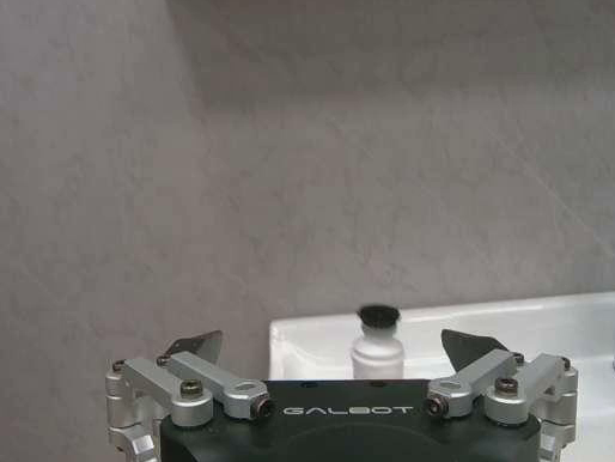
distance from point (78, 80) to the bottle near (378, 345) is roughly 0.408 m
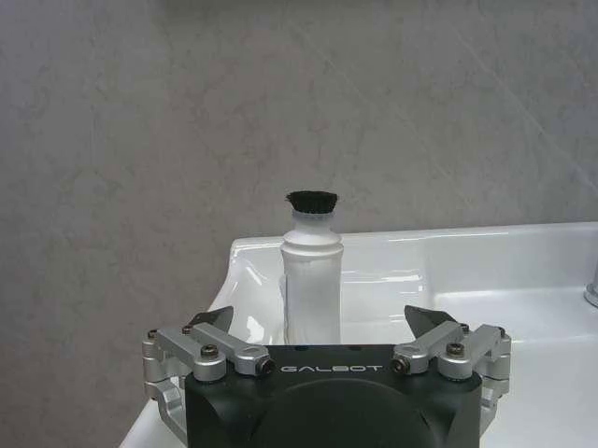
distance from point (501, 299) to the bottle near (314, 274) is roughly 0.274 m
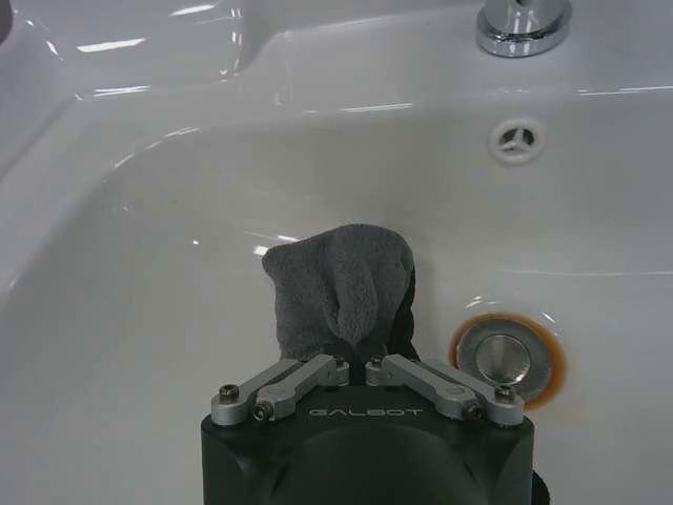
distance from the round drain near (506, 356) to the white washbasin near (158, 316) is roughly 0.245 m
